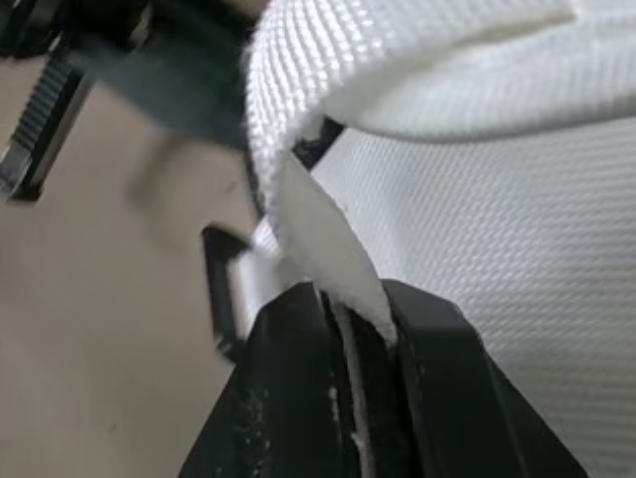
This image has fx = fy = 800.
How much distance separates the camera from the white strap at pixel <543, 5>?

About 7.0 cm from the camera.

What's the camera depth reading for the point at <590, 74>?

Somewhere near 6.7 cm.

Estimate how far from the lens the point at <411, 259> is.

It's roughly 12.4 cm from the lens.

